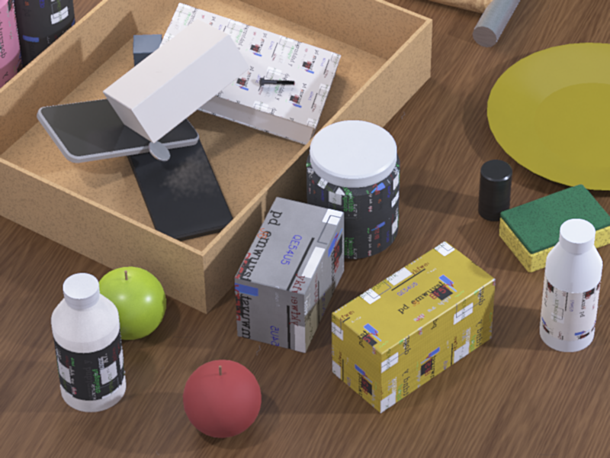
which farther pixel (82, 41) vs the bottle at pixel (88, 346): Pixel (82, 41).
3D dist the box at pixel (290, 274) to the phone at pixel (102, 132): 0.28m.
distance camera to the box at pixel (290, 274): 1.86m.
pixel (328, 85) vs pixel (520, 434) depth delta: 0.29m.
